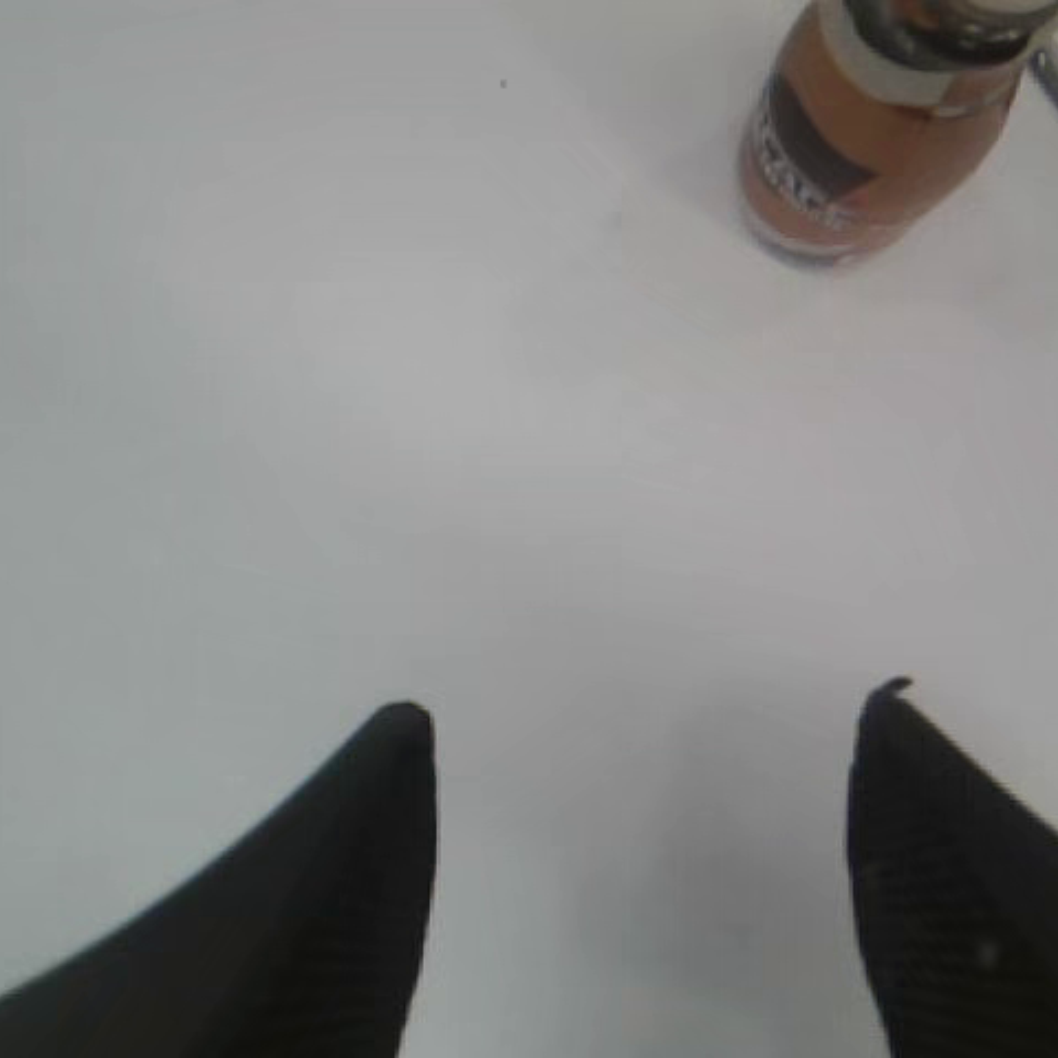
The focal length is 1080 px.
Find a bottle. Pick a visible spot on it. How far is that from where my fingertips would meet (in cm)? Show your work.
Where the fingertips would meet: at (644, 778), depth ≈ 12.0 cm
Bottle: at (889, 93), depth ≈ 23.0 cm
Forward = object depth − fingertip depth = 23.0 − 12.0 = 11.0 cm
Right of the fingertips ≈ 5.4 cm
Down from the fingertips ≈ -11.6 cm
Straight-line distance = √(forward² + right² + down²) = √(11.0² + 5.4² + (-11.6)²) = 16.9 cm
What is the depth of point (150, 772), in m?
0.338
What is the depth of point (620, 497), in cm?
34.1
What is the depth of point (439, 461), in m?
0.339
